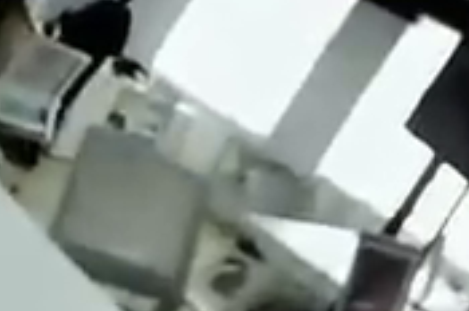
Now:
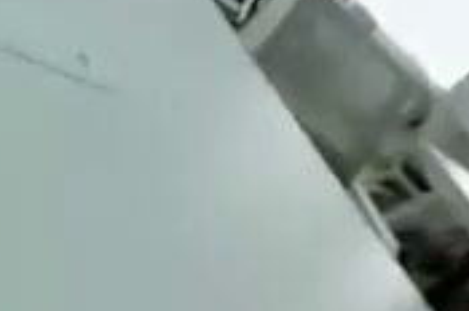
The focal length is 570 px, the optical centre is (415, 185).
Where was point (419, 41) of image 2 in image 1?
[227, 100]
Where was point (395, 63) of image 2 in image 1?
[188, 168]
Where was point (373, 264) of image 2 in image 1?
out of view
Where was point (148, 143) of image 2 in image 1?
out of view
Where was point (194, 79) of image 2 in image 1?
out of view
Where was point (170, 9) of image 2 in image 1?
out of view
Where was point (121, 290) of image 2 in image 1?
out of view
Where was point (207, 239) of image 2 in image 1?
out of view
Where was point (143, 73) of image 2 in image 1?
out of view
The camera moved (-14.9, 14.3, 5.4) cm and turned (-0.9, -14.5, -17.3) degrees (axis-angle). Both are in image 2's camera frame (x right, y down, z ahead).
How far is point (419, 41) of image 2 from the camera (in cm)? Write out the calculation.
Match in image 1: (227, 100)
Lens distortion: too large to triangulate
Depth ≈ 532.5 cm
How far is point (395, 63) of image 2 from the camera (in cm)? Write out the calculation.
Match in image 1: (188, 168)
Lens distortion: too large to triangulate
Depth ≈ 161.3 cm
